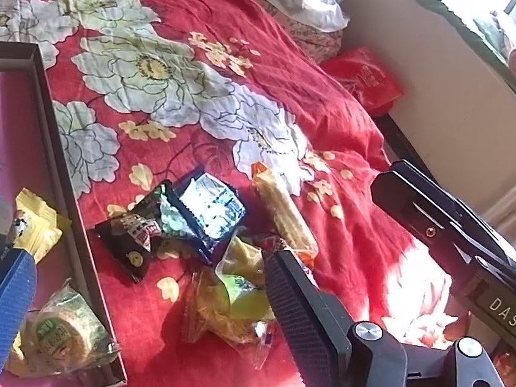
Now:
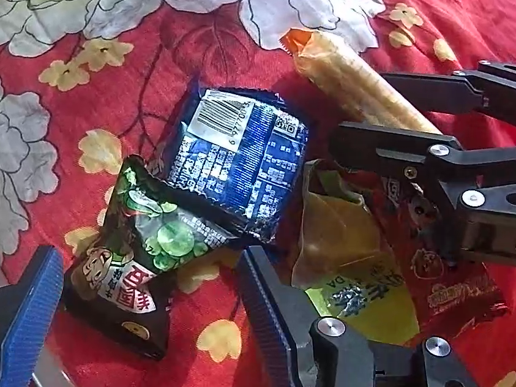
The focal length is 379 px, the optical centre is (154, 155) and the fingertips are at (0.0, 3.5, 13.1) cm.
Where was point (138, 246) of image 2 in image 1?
[158, 216]
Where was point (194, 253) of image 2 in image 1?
[180, 234]
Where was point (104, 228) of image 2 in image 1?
[135, 208]
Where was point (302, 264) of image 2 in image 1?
[221, 266]
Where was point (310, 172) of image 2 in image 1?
[238, 229]
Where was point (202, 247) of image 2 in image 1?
[183, 234]
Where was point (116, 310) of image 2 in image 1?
[131, 243]
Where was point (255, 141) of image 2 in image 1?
[219, 204]
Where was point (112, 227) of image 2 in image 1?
[143, 208]
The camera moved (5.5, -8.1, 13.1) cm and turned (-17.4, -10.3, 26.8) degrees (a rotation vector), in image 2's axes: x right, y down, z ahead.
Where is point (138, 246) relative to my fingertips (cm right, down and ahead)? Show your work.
Match in image 1: (158, 216)
Lens distortion: small
Corrected for the turn = (158, 216) rotated by (17.4, 10.3, -26.8) degrees = (226, 79)
Disparity in y = 79 - 246 = -167 px
Pixels from centre = 79 - 155 = -76 px
Depth = (focal length * move down - pixels from centre * move ahead) / disparity = (379 * (-8.1) - (-76) * 13.1) / (-167) = (-3069.9 - (-995.6)) / (-167) = -2074.3 / (-167) = 12.4 cm
Right of the camera = (x - centre x) * depth / focal length = (138 - 154) * 12.4 / 379 = -0.5 cm
Down from the camera = (y - centre y) * depth / focal length = (246 - 155) * 12.4 / 379 = 3.0 cm
Offset = (right, down, depth) - fingertips = (-0.5, 3.0, 12.4) - (0.0, 3.5, 13.1) = (-0.5, -0.5, -0.7) cm
Between the fingers? yes
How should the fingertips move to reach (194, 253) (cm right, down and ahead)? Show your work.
Match in image 1: (180, 234)
Lens distortion: small
Corrected for the turn = (180, 234) rotated by (17.4, 10.3, -26.8) degrees = (255, 85)
Disparity in y = 85 - 253 = -168 px
Pixels from centre = 85 - 155 = -70 px
Depth = (focal length * move down - pixels from centre * move ahead) / disparity = (379 * (-8.1) - (-70) * 13.1) / (-168) = (-3069.9 - (-917)) / (-168) = -2152.9 / (-168) = 12.8 cm
Right of the camera = (x - centre x) * depth / focal length = (194 - 154) * 12.8 / 379 = 1.4 cm
Down from the camera = (y - centre y) * depth / focal length = (253 - 155) * 12.8 / 379 = 3.3 cm
Offset = (right, down, depth) - fingertips = (1.4, 3.3, 12.8) - (0.0, 3.5, 13.1) = (1.4, -0.2, -0.3) cm
Between the fingers? yes
